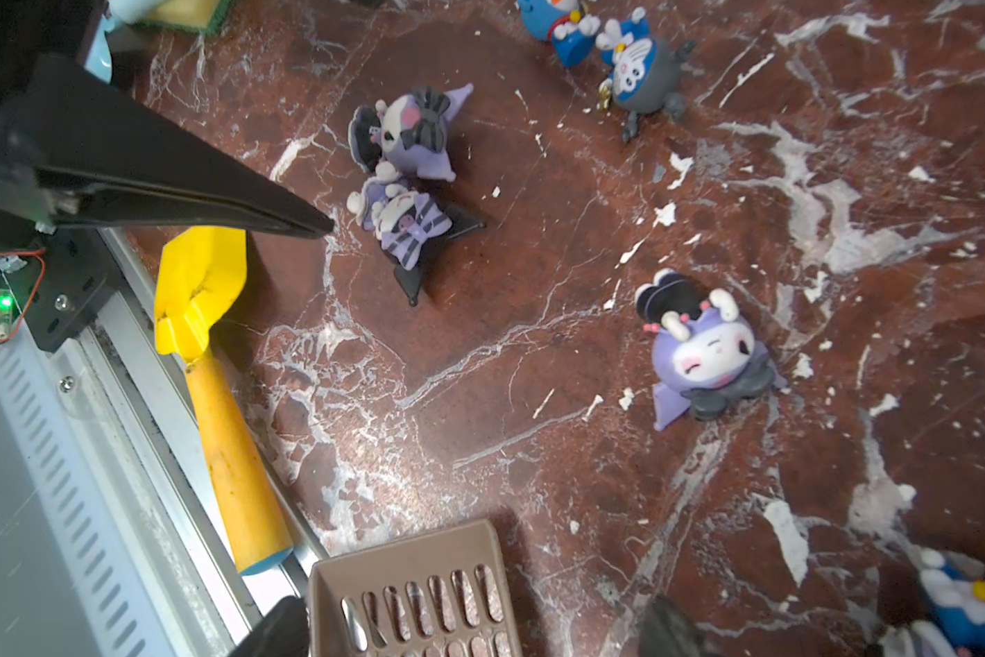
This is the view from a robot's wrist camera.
Holding the gripper still, which way must the black-and-purple figurine at pixel (714, 365) be shifted, left or right as the camera sees it, to end up at the gripper?
left
If every pixel's x is replaced by image width minus x, does the black-and-purple figurine at pixel (714, 365) then sit to the left or right of the blue figurine at pixel (556, 21)?
left
